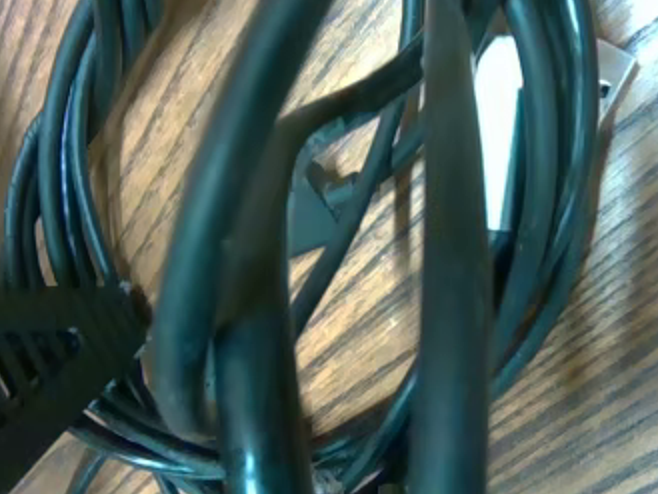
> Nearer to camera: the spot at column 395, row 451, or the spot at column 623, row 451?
the spot at column 623, row 451
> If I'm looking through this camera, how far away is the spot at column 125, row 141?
roughly 157 mm
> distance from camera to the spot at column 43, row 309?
roughly 144 mm
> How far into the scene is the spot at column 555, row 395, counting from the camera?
roughly 114 mm
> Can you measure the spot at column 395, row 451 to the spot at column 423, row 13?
roughly 83 mm
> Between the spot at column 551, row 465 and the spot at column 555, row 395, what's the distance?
roughly 14 mm
